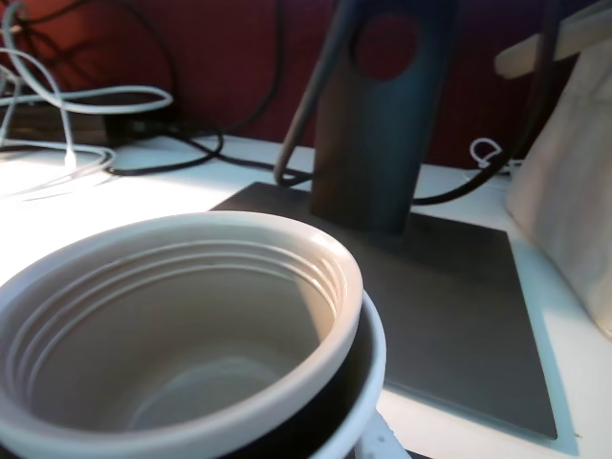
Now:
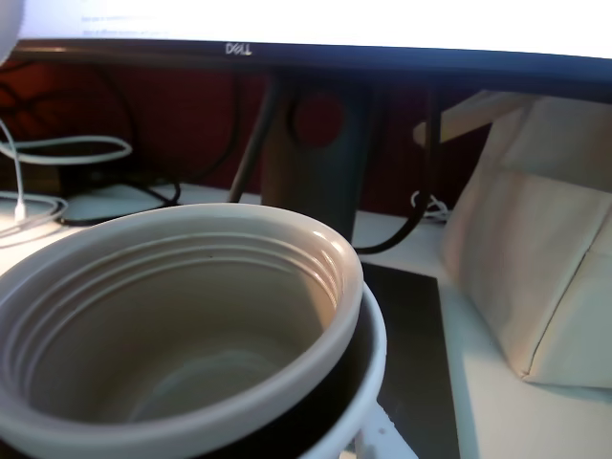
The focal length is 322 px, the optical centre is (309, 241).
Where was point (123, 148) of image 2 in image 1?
[164, 98]
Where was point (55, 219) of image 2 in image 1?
[105, 168]
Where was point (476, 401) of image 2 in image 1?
[563, 360]
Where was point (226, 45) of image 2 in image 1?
out of view
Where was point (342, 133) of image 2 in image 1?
[416, 60]
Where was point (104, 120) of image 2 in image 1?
[143, 68]
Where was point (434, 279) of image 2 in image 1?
[504, 233]
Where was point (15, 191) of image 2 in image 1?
[64, 142]
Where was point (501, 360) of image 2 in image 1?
[587, 320]
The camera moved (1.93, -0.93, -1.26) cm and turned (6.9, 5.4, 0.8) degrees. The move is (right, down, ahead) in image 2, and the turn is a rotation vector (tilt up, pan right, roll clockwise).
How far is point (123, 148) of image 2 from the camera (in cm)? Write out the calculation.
In image 1: (164, 98)
Lens distortion: small
Corrected for the turn = (164, 98) rotated by (-6.9, -5.4, -0.8) degrees = (132, 139)
Parallax in x = 132 - 123 = 9 px, too small to triangulate
Estimated depth ~ 46.0 cm
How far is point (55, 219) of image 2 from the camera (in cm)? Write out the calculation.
In image 1: (105, 168)
Lens distortion: small
Corrected for the turn = (105, 168) rotated by (-6.9, -5.4, -0.8) degrees = (64, 208)
Parallax in y = 208 - 219 = -11 px
Pixels from centre = 208 - 241 = -33 px
Depth = (focal length * move down - pixels from centre * move ahead) / parallax = (322 * (-0.93) - (-33) * (-1.26)) / (-11) = (-299.46 - 41.58) / (-11) = -341.04 / (-11) = 31.0 cm
